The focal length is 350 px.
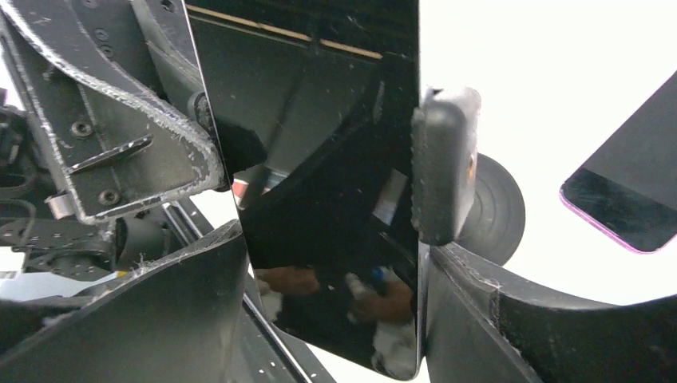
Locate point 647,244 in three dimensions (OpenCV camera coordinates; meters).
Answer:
(0.209, 0.037, 0.228)

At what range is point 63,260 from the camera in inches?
11.94

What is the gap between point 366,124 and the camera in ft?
0.278

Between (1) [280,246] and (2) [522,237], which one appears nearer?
(1) [280,246]

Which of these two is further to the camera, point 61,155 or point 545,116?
point 545,116

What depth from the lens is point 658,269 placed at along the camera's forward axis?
226mm

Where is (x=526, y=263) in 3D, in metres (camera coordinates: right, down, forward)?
(0.145, 0.056, 0.260)

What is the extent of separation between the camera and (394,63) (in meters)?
0.077

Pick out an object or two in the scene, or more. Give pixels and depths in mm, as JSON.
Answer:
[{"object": "purple-edged phone", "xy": [631, 191], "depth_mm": 239}]

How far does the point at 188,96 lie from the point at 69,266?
0.276 metres

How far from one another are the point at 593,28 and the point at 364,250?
12.51 inches

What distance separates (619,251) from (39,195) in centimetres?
39.8

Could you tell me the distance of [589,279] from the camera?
241 millimetres

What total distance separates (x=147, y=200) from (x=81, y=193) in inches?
1.21

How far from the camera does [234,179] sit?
0.108 meters

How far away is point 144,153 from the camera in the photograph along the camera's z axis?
4.92 inches

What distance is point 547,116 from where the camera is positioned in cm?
28.2

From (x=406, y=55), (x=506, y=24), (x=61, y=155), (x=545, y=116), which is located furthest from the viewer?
(x=506, y=24)
